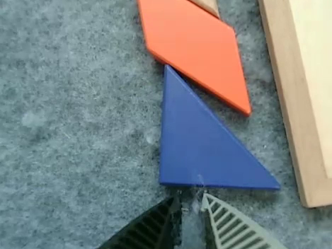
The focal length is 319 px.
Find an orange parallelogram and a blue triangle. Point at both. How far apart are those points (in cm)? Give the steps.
Orange parallelogram: at (195, 44), depth: about 12.5 cm
Blue triangle: at (200, 146), depth: about 12.3 cm
Gap in the image plane: about 4.0 cm
Depth gap = 12.5 - 12.3 = 0.2 cm
Total distance = sqrt(gap in the image plane^2 + depth gap^2) = sqrt(4.0^2 + 0.2^2) = 4.0 cm
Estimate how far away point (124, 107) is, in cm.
13.5
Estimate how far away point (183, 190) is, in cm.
13.1
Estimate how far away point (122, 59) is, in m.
0.136
